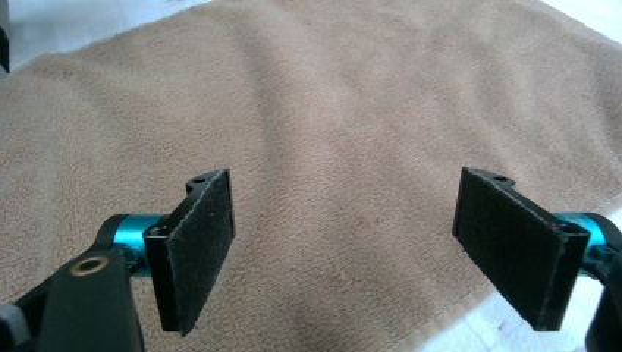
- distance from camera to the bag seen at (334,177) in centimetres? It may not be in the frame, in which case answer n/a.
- n/a
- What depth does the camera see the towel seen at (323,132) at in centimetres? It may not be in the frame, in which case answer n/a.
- about 21 centimeters
